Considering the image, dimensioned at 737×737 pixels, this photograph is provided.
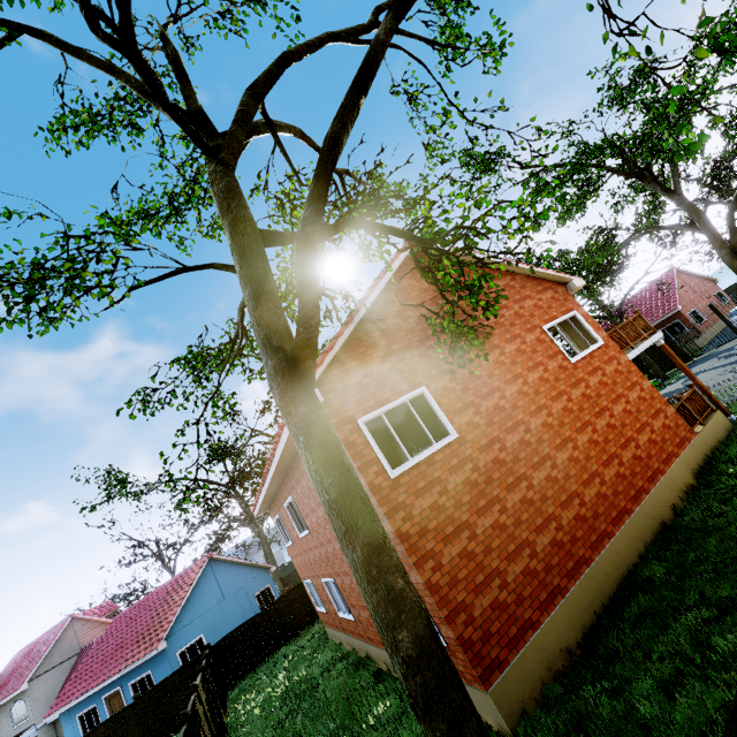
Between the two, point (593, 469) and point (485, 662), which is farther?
point (593, 469)

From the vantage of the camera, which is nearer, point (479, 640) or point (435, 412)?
point (479, 640)

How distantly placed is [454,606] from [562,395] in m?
6.27

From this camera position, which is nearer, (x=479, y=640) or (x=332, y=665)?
(x=479, y=640)

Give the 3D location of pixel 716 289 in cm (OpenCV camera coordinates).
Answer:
(3447, -781, 3647)

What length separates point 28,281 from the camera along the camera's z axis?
603 cm

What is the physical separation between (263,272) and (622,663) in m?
8.41

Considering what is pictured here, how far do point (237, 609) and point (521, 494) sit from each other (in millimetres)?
25811

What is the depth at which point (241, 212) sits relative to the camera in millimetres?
5441

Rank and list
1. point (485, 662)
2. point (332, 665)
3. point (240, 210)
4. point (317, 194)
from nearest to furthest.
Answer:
point (317, 194)
point (240, 210)
point (485, 662)
point (332, 665)

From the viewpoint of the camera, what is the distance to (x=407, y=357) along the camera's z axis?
908cm

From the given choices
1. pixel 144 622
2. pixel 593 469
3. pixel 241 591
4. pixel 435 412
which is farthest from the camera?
pixel 241 591

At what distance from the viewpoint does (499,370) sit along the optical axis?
32.3 ft

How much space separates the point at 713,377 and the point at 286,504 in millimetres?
23912

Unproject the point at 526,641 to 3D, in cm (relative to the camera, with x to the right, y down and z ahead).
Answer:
(289, 500, 673)

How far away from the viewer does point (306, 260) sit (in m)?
4.96

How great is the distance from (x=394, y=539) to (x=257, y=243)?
227 inches

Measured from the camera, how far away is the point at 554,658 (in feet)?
22.1

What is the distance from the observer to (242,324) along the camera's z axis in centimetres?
1052

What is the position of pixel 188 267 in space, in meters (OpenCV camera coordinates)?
(-3.77, -2.11, 7.72)

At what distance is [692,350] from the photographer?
30594mm

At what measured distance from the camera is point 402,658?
407 centimetres

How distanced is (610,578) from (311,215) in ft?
30.6
